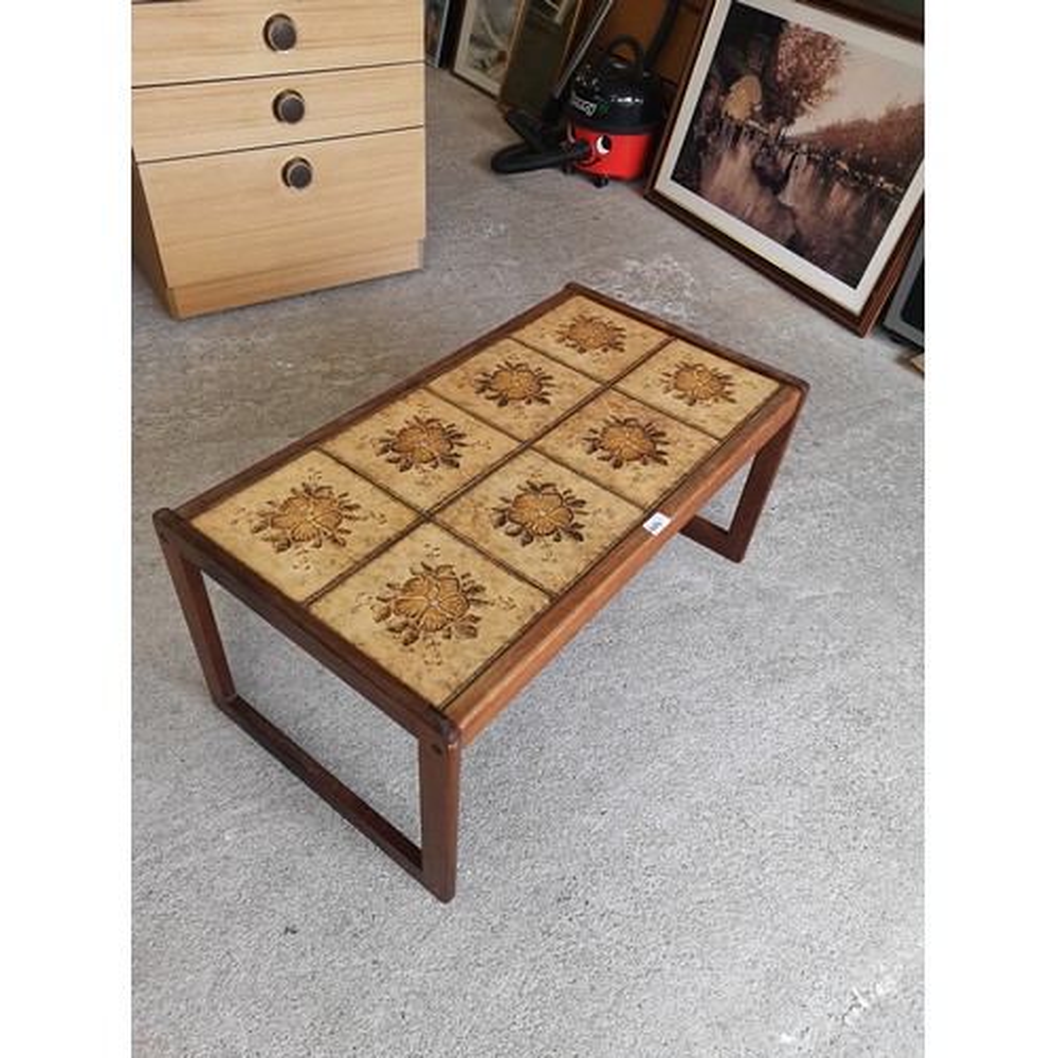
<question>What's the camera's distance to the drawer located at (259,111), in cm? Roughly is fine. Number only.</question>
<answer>235</answer>
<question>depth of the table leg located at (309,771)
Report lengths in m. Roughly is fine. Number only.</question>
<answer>1.78</answer>
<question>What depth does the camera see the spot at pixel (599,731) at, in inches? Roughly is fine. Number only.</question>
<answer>75</answer>
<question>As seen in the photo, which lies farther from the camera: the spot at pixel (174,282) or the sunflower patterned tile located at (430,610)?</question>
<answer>spot at pixel (174,282)</answer>
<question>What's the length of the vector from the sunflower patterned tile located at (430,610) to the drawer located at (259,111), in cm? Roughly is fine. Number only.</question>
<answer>122</answer>
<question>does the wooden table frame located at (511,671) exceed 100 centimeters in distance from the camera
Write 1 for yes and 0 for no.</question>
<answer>1</answer>
